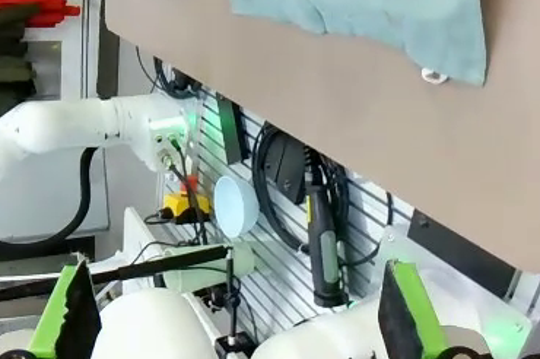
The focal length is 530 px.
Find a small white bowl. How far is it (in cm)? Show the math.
Pixel: (234, 196)
Opposite edges: (236, 178), (236, 237)
Size in pixels = 237 - 178 = 59 px
Actual size ≈ 10.6 cm
Depth = focal length * actual size / size in pixels = 530 * 10.6 / 59 = 95.2 cm
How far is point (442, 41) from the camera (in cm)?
37.5
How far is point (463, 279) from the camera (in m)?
0.540
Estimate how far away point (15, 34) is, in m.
3.963
